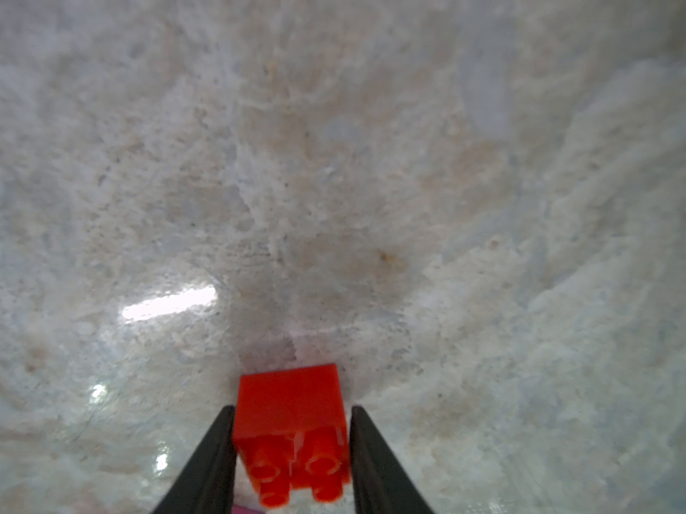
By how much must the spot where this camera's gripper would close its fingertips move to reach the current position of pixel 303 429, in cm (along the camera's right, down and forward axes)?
(0.3, -0.7, -1.6)

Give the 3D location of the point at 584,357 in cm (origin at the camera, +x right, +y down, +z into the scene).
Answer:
(8.3, 3.3, 11.6)

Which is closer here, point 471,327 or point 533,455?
point 471,327

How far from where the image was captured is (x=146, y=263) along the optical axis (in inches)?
2.79

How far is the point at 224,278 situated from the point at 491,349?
0.299ft

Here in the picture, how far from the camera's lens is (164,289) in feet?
0.245

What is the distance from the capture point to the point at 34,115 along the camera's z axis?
5.2cm

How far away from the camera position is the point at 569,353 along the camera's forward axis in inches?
4.49

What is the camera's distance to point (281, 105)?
6.2cm

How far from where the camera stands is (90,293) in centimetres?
7.1

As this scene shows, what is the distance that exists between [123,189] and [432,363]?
10.5 cm

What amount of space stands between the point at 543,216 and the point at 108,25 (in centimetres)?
11.0

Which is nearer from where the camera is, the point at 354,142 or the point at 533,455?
the point at 354,142

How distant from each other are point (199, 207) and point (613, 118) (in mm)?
100

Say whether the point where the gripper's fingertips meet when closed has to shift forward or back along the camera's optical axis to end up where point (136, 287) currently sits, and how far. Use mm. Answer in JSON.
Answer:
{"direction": "back", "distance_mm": 21}

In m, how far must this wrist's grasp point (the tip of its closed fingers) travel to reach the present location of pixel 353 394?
0.021

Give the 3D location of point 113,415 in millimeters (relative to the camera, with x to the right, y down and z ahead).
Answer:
(-83, 54, 93)

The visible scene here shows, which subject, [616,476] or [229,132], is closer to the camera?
[229,132]

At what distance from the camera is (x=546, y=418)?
0.428 ft

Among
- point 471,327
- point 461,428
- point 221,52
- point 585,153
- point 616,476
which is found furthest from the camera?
point 616,476

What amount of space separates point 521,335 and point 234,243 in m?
0.097

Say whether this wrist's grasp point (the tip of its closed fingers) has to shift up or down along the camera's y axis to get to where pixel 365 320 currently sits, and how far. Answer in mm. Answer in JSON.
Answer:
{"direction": "up", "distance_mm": 32}

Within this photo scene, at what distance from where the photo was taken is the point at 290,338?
0.090 m

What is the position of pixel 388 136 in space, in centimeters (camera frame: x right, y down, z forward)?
(1.0, -2.6, 7.0)

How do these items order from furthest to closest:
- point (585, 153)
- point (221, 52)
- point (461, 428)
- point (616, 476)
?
point (616, 476) > point (461, 428) > point (585, 153) > point (221, 52)

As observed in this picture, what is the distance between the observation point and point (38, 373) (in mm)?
79
